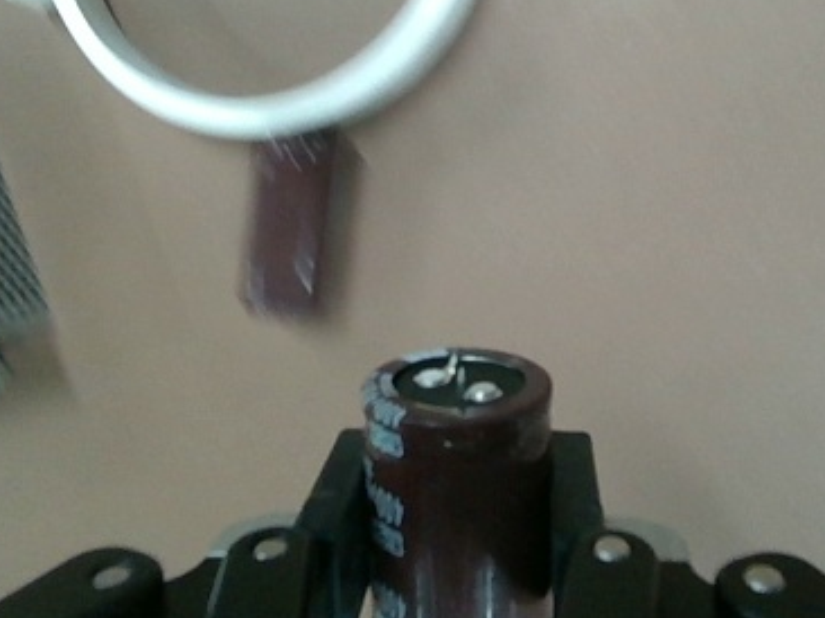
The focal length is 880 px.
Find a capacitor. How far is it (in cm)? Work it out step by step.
Pixel: (454, 510)
Edge pixels: (370, 519), (551, 519)
Apparent size = 551 - 370 = 181 px
Physical size ≈ 2.8 cm
Depth = focal length · physical size / apparent size = 880 · 2.8 / 181 = 13.6 cm
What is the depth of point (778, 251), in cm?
28.7
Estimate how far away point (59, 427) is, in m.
0.338
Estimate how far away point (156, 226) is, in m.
0.326
